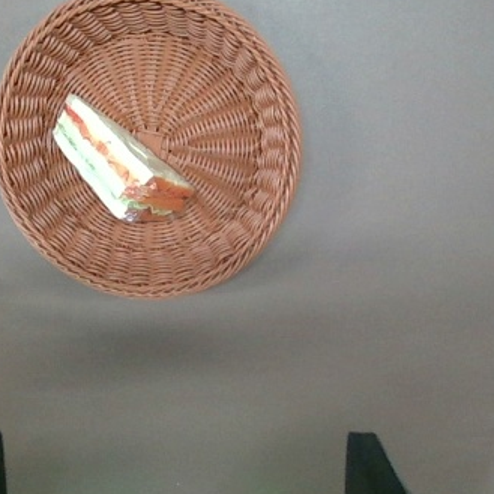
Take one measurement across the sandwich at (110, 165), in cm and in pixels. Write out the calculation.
Real size ~ 14.4 cm
Edge pixels: (57, 121), (169, 214)
Apparent size = sqrt((169 - 57)**2 + (214 - 121)**2) = 146 px
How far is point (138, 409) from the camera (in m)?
0.670
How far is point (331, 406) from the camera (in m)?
0.669
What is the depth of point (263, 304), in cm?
63.9
